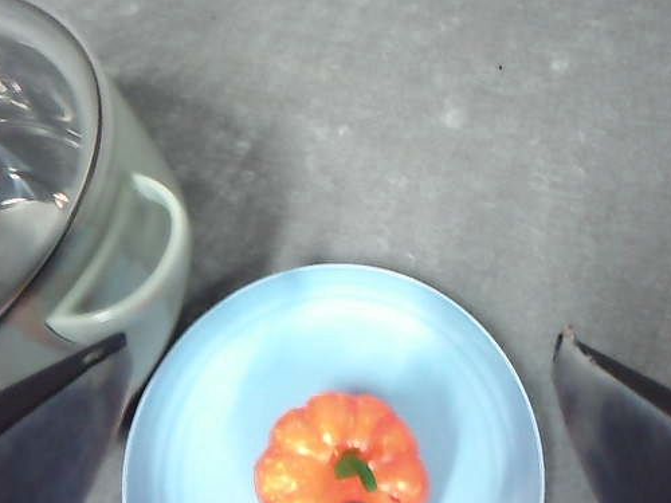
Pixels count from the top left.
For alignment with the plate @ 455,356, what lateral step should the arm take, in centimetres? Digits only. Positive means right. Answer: 6.1
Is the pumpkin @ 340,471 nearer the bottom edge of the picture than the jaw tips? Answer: yes
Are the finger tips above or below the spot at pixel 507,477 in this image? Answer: above
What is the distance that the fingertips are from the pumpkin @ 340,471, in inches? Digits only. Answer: 5.6
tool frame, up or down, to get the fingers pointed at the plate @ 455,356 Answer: down
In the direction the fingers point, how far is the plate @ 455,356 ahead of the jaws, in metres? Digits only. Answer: 0.168
